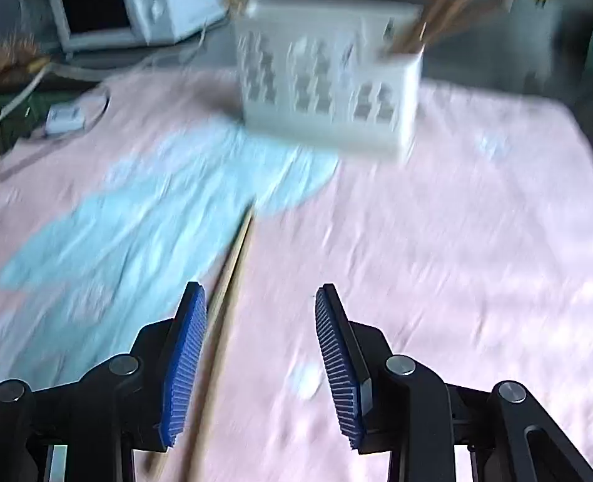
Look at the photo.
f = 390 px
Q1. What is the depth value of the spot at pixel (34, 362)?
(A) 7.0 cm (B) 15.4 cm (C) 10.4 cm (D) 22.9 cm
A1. D

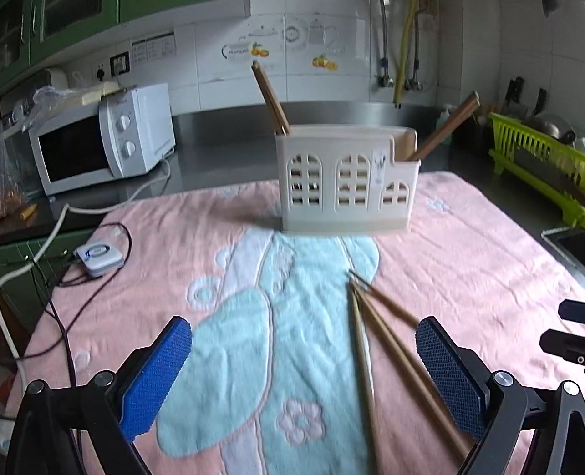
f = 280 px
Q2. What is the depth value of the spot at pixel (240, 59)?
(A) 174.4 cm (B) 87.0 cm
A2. B

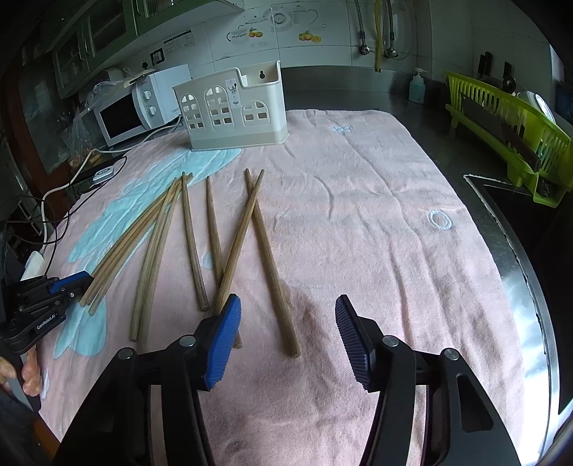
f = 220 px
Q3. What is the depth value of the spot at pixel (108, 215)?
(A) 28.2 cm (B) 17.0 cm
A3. A

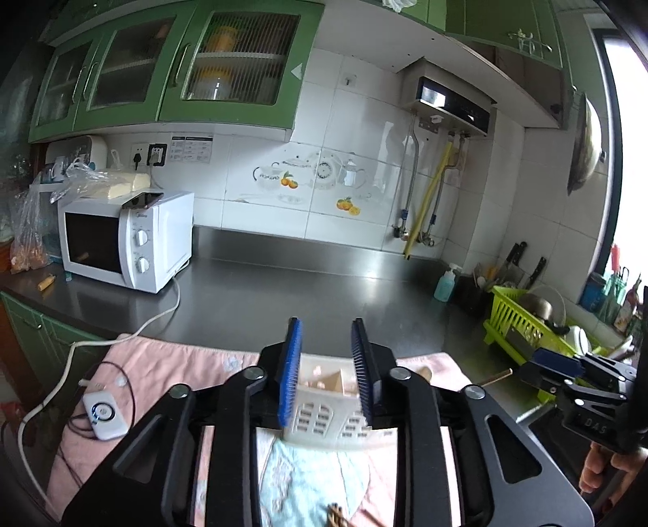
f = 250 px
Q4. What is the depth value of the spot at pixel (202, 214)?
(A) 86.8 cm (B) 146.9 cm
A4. A

